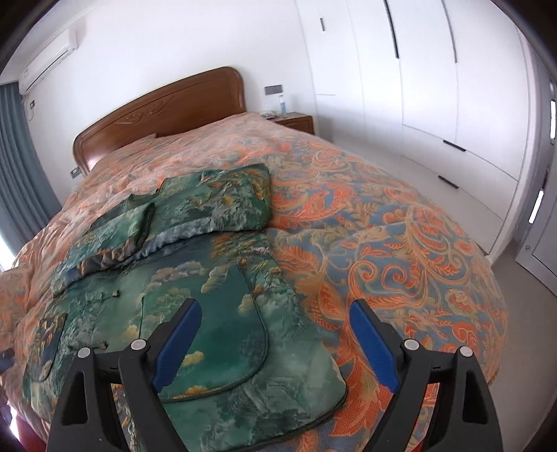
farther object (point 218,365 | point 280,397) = Point 218,365.
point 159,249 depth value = 33 cm.
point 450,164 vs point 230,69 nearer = Point 450,164.
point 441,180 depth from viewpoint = 102 cm.
